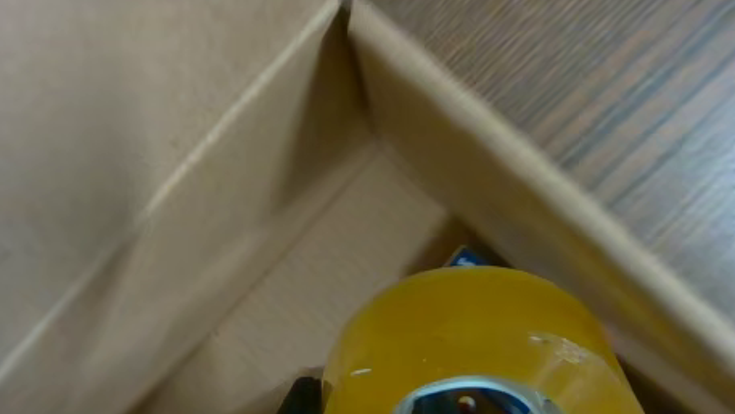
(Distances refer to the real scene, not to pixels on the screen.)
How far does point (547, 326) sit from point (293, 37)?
2.24 inches

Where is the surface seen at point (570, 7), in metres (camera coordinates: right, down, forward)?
(0.066, -0.065, 0.171)

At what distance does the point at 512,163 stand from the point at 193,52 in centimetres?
5.0

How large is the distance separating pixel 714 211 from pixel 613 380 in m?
0.112

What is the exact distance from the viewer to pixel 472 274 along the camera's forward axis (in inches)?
3.33

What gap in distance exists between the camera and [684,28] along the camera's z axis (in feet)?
0.547

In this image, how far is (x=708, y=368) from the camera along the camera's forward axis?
0.236 feet

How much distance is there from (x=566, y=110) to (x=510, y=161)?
0.113 m

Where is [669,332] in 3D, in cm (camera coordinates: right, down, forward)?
(4.4, 1.8, 7.4)

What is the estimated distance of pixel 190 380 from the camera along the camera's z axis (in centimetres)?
17.5

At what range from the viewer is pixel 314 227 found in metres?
0.175

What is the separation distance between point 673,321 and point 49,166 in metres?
0.095

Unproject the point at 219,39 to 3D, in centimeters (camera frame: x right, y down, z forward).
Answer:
(-2.2, -2.5, 8.0)

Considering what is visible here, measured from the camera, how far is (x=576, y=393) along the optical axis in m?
0.080

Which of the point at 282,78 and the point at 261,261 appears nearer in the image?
the point at 282,78

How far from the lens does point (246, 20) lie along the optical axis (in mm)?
79

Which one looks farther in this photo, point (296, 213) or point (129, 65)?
point (296, 213)

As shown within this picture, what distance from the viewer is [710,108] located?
0.540 feet

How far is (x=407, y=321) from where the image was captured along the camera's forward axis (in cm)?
8.0

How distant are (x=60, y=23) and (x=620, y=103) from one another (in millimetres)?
155
